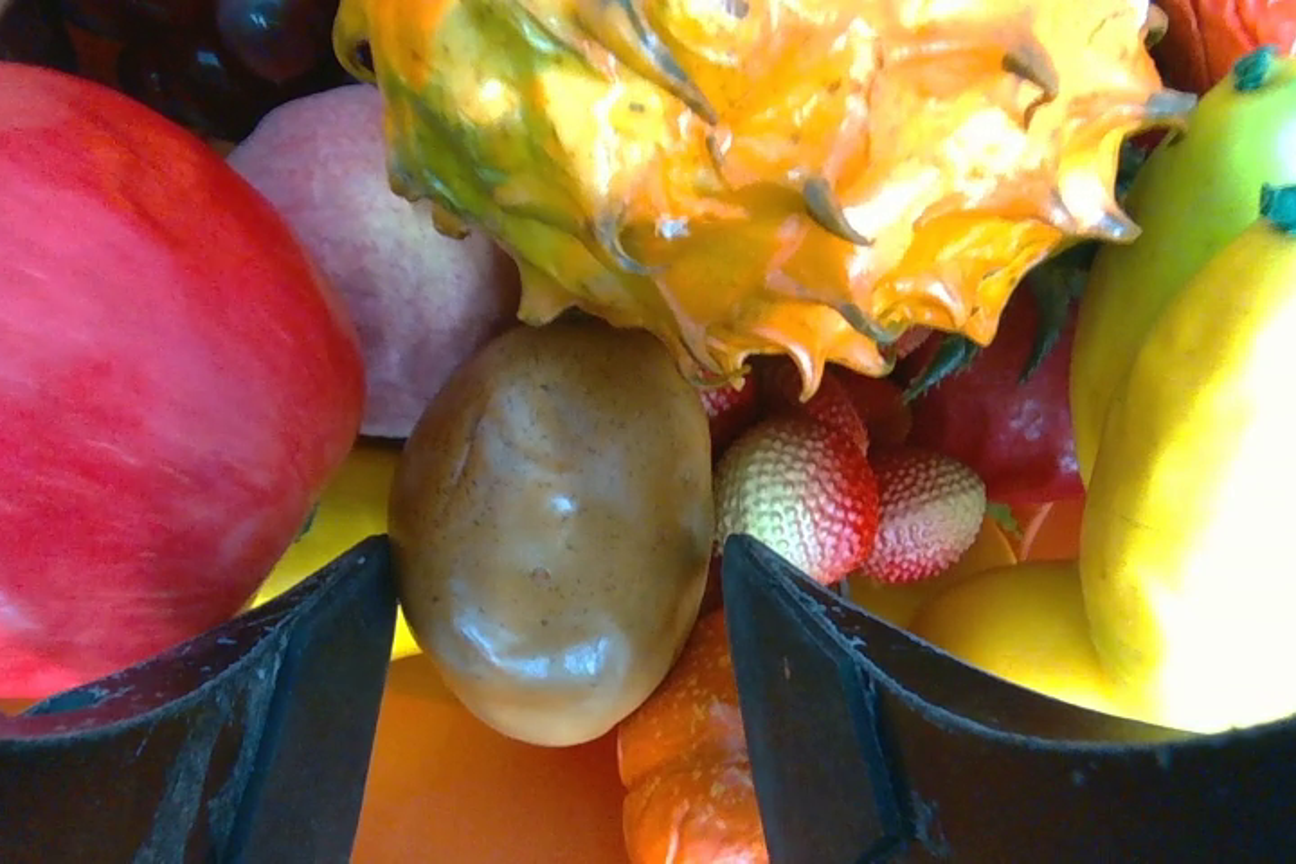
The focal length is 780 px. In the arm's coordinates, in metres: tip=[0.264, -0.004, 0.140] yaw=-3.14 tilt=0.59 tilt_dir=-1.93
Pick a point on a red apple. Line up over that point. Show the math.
Red apple: pixel (51, 360)
Spot straight below the gripper: (559, 544)
Gap right in the image ≈ -0.062 m
Gap up in the image ≈ 0.049 m
Image right, in the arm's axes = (cos(yaw), sin(yaw)) = (cos(-3.14), sin(-3.14)) = (-1.000, -0.002)
Image up, in the arm's axes = (-sin(yaw), cos(yaw)) = (0.002, -1.000)
Move = gap right * image right + gap up * image up = -0.062 * (-1.000, -0.002) + 0.049 * (0.002, -1.000) = (0.062, -0.049) m
New position = tip + move = (0.264, -0.004) + (0.062, -0.049) = (0.326, -0.053) m
Distance to move = sqrt(0.062^2 + (-0.049)^2) = 0.079 m
Lined up to begin with (within 0.02 m)? 0.079 >= 0.02, so no
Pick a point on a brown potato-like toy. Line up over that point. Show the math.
Brown potato-like toy: pixel (555, 495)
Spot straight below the gripper: (559, 544)
Gap right in the image ≈ -0.006 m
Gap up in the image ≈ 0.020 m
Image right, in the arm's axes = (cos(yaw), sin(yaw)) = (cos(-3.14), sin(-3.14)) = (-1.000, -0.002)
Image up, in the arm's axes = (-sin(yaw), cos(yaw)) = (0.002, -1.000)
Move = gap right * image right + gap up * image up = -0.006 * (-1.000, -0.002) + 0.020 * (0.002, -1.000) = (0.006, -0.020) m
New position = tip + move = (0.264, -0.004) + (0.006, -0.020) = (0.270, -0.024) m
Distance to move = sqrt(0.006^2 + (-0.020)^2) = 0.021 m
Lined up to begin with (within 0.02 m)? 0.021 >= 0.02, so no
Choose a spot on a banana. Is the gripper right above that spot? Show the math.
Banana: pixel (1203, 450)
Spot straight below the gripper: (559, 544)
Gap right in the image ≈ 0.072 m
Gap up in the image ≈ 0.034 m
Image right, in the arm's axes = (cos(yaw), sin(yaw)) = (cos(-3.14), sin(-3.14)) = (-1.000, -0.002)
Image up, in the arm's axes = (-sin(yaw), cos(yaw)) = (0.002, -1.000)
Move = gap right * image right + gap up * image up = 0.072 * (-1.000, -0.002) + 0.034 * (0.002, -1.000) = (-0.072, -0.034) m
New position = tip + move = (0.264, -0.004) + (-0.072, -0.034) = (0.192, -0.038) m
Distance to move = sqrt((-0.072)^2 + (-0.034)^2) = 0.080 m
Lined up (within 0.02 m)? 0.080 >= 0.02, so no
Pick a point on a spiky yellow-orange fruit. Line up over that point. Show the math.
Spiky yellow-orange fruit: pixel (789, 144)
Spot straight below the gripper: (559, 544)
Gap right in the image ≈ 0.010 m
Gap up in the image ≈ 0.070 m
Image right, in the arm's axes = (cos(yaw), sin(yaw)) = (cos(-3.14), sin(-3.14)) = (-1.000, -0.002)
Image up, in the arm's axes = (-sin(yaw), cos(yaw)) = (0.002, -1.000)
Move = gap right * image right + gap up * image up = 0.010 * (-1.000, -0.002) + 0.070 * (0.002, -1.000) = (-0.010, -0.070) m
New position = tip + move = (0.264, -0.004) + (-0.010, -0.070) = (0.254, -0.074) m
Distance to move = sqrt((-0.010)^2 + (-0.070)^2) = 0.071 m
Lined up to begin with (within 0.02 m)? 0.071 >= 0.02, so no
